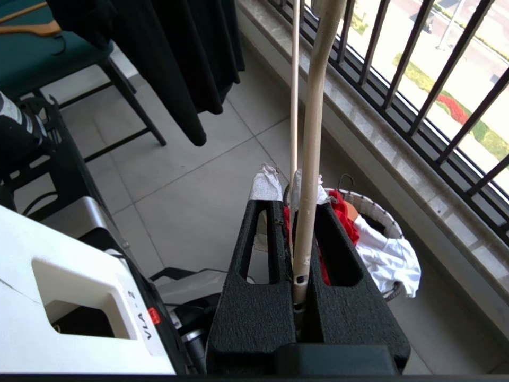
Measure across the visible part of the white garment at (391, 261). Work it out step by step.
Physical size: about 19.8 cm
Edges: (372, 227), (411, 296)
Apparent size = sqrt((411 - 372)^2 + (296 - 227)^2) = 79 px
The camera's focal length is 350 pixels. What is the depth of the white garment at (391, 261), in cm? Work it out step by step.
Depth = focal length * physical size / apparent size = 350 * 19.8 / 79 = 87.7 cm
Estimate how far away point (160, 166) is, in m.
1.507
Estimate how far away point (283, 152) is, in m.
1.482
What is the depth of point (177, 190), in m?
1.447
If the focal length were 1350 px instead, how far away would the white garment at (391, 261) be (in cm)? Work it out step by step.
Depth = focal length * physical size / apparent size = 1350 * 19.8 / 79 = 338.4 cm
